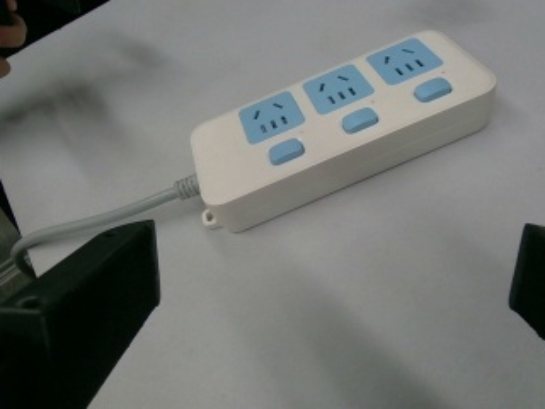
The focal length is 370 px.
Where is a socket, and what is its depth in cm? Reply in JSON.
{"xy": [273, 162], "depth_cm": 19.3}
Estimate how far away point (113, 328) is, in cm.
7.4
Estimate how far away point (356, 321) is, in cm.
16.4
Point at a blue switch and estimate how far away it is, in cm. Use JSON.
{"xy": [435, 89], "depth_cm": 19.2}
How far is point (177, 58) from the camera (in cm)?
35.2
